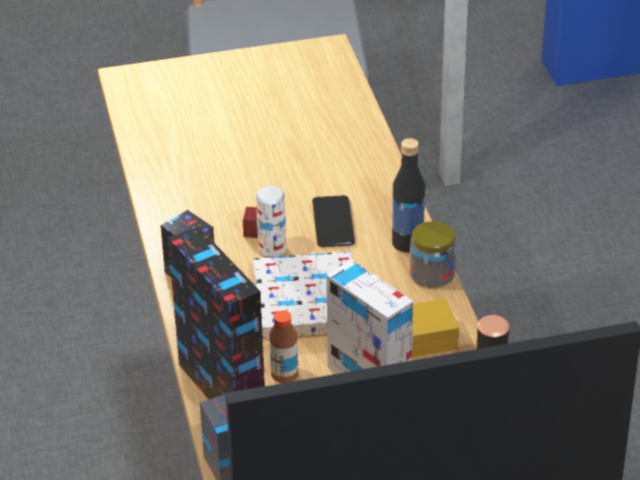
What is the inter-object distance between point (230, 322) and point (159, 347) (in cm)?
155.8

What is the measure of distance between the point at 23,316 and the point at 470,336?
1.64 m

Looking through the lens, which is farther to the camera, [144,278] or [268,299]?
[144,278]

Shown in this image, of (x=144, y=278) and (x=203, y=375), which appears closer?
(x=203, y=375)

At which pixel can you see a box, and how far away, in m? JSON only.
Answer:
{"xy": [365, 320], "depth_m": 3.013}

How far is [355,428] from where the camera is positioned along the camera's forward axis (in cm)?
244.5

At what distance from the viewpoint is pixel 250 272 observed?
3.38m

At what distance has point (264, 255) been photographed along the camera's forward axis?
134.10 inches

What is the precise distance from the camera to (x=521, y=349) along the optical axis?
2.43m

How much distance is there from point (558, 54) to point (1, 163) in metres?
1.59

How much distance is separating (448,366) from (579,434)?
0.864 feet

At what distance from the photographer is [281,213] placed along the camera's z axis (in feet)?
10.99

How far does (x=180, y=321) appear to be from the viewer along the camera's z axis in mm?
3098

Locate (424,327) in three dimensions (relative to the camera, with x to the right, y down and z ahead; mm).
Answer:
(182, 152, 3177)

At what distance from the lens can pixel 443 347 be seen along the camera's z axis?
125.86 inches

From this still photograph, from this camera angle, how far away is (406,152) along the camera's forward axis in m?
3.29

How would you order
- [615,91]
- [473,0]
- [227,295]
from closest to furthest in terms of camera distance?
[227,295] → [615,91] → [473,0]

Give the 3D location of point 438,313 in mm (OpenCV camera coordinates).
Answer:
(208, 129, 3205)
